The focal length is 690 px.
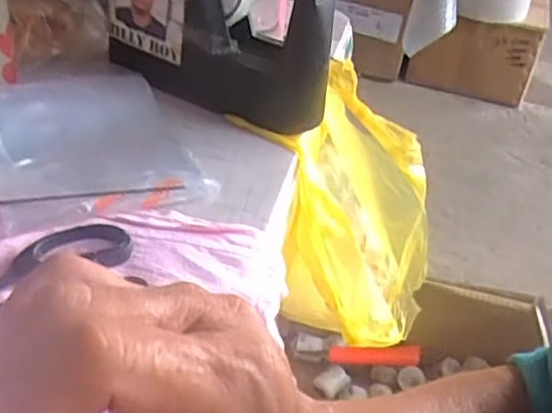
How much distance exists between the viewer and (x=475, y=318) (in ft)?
2.973

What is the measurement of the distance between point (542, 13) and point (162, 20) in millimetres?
1738

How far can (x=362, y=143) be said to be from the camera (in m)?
0.544

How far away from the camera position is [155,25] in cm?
50.8

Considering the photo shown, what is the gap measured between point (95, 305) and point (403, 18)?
1.994 meters

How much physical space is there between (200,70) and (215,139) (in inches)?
2.23

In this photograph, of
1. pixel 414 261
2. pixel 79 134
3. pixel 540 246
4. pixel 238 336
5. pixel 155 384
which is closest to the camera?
pixel 155 384

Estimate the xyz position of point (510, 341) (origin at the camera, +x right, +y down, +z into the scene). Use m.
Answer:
(0.315, 0.183, 0.920)

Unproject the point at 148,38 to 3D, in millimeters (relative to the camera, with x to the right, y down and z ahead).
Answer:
(-96, -127, 517)

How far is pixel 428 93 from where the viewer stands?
204.3 cm

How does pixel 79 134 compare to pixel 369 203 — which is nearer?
pixel 79 134

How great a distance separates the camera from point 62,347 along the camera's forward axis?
0.495 ft

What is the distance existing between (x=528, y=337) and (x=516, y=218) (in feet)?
2.523

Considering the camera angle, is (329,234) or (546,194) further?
(546,194)

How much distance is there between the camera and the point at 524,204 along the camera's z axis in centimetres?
166.4

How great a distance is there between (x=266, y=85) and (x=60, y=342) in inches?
14.17

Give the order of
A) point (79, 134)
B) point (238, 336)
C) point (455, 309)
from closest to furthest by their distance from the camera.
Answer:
1. point (238, 336)
2. point (79, 134)
3. point (455, 309)

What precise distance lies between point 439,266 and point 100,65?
3.534ft

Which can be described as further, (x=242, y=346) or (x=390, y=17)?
(x=390, y=17)

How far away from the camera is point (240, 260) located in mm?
384

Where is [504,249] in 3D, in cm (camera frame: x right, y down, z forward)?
(51.5, 9.7, 154.2)

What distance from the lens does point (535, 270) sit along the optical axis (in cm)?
150.5

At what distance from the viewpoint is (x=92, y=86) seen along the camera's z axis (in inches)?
19.69
